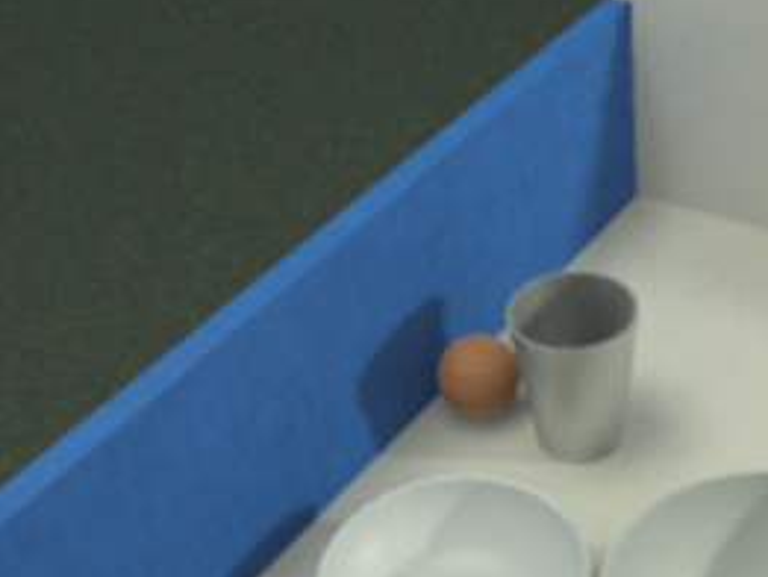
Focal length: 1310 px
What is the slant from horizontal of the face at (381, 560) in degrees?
44
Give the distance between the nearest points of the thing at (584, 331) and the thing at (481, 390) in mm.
13
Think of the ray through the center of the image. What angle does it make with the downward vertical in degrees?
55
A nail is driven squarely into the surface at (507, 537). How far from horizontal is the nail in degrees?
47
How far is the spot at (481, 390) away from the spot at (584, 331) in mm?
78
